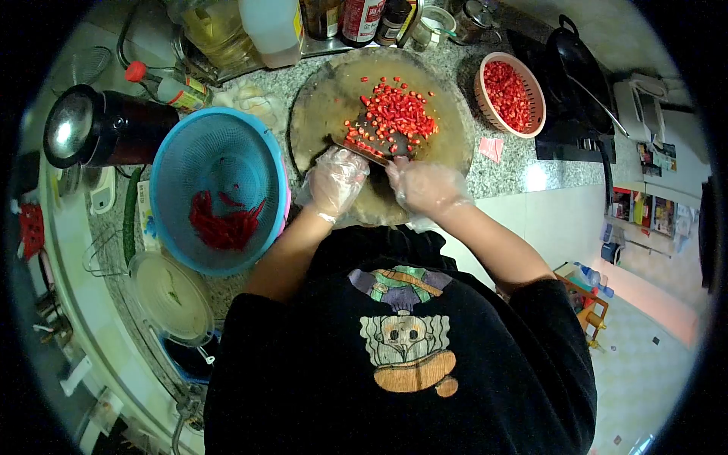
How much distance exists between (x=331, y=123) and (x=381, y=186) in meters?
0.147

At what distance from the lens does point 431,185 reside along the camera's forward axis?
313 millimetres

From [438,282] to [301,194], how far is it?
266mm

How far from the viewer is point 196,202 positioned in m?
0.381

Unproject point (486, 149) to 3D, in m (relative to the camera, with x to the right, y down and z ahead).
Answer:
(0.286, -0.198, 0.460)

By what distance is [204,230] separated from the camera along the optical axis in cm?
40.1

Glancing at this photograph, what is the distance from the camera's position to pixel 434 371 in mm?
156

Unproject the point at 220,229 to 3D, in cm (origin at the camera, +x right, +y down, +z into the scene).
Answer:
(-28.7, -1.1, 40.8)

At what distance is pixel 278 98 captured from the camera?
382 mm

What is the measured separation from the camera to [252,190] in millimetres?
403

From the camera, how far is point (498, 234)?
0.295 m

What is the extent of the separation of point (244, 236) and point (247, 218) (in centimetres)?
3.6

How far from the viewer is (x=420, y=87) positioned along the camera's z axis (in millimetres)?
375

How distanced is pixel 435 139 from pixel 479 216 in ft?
0.639

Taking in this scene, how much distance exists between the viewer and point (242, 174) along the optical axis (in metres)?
0.390

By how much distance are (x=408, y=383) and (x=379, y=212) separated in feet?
1.043

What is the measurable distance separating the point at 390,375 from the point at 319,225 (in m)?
0.263

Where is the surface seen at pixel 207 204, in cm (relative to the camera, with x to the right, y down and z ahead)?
(-31.1, -6.1, 38.9)
